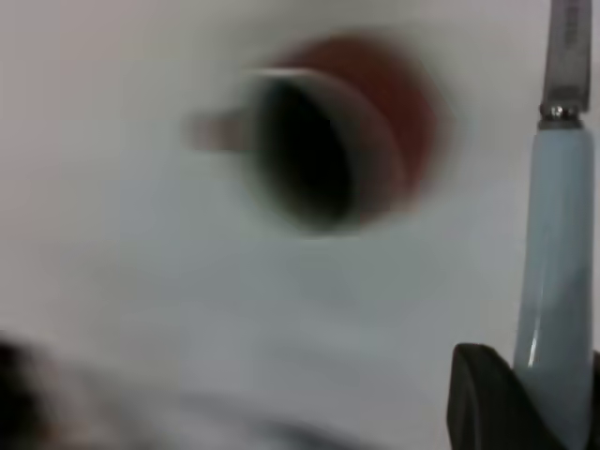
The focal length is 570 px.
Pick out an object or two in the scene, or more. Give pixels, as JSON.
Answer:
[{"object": "cup", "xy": [328, 131]}, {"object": "blue spoon", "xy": [558, 244]}]

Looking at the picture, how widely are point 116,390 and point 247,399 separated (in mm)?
165

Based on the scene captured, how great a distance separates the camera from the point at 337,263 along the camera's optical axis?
36.8cm

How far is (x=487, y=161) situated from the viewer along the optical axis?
29.3cm

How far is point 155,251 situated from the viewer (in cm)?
44.8

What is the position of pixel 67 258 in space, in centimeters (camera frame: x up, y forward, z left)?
(-2.5, 50.8, 20.1)

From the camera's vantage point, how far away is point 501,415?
0.094m

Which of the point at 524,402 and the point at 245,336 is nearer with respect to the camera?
the point at 524,402

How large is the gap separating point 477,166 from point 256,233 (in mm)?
156

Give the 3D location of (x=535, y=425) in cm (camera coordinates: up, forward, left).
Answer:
(-3.1, 9.1, -3.8)

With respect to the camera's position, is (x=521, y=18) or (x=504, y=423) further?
(x=521, y=18)

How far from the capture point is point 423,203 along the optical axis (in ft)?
1.050

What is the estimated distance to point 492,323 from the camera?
331 millimetres

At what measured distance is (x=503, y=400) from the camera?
98 mm

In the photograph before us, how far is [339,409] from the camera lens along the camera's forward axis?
42.1cm

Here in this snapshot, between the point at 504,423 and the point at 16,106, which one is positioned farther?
the point at 16,106

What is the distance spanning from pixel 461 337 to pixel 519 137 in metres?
0.128

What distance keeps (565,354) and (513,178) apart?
202 millimetres
